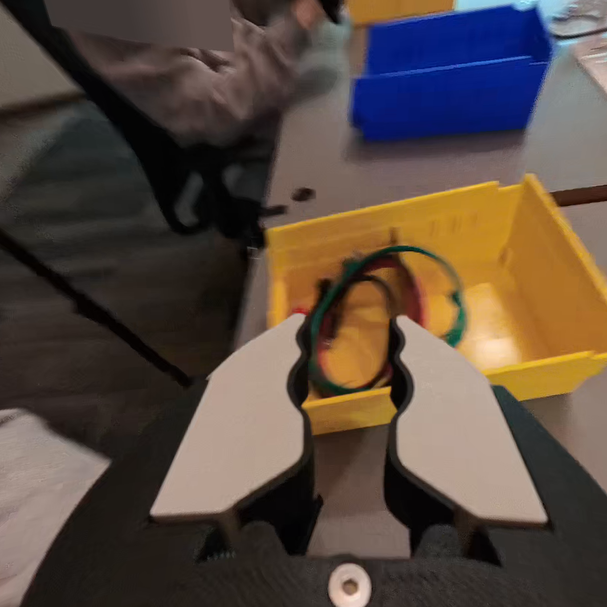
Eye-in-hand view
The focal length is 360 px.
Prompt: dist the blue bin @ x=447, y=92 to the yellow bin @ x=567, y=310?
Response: 0.405 m

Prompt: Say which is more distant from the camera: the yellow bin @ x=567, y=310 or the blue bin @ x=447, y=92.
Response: the blue bin

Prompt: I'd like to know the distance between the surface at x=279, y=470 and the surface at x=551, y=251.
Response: 0.358 m

